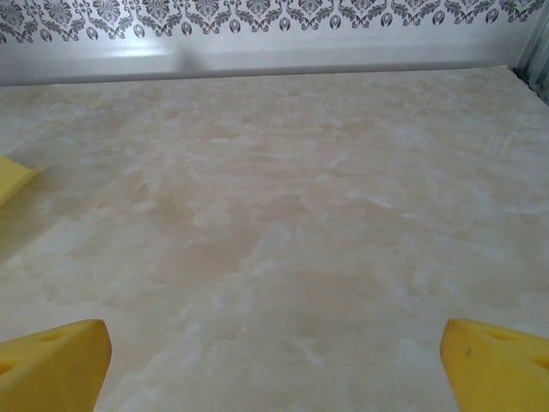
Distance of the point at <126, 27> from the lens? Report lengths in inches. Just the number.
16.0
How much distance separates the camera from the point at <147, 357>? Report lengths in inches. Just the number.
6.9
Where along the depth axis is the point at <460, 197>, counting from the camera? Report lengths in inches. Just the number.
9.6
